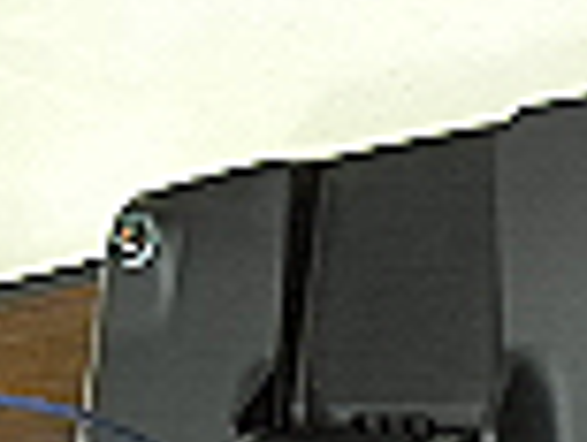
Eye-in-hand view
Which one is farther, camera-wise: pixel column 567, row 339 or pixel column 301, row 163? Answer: Pixel column 301, row 163.
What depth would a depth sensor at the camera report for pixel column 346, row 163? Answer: Around 25.0 inches.
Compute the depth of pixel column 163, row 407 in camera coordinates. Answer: Around 24.9 inches.
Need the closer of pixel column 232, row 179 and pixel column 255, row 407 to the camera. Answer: Pixel column 255, row 407.
